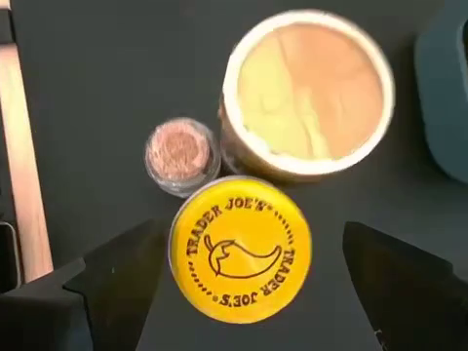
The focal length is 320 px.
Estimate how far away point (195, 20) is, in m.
0.229
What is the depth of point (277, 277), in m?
0.104
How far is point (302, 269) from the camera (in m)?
0.105
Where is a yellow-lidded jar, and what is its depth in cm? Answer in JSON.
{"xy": [241, 247], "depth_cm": 10.4}
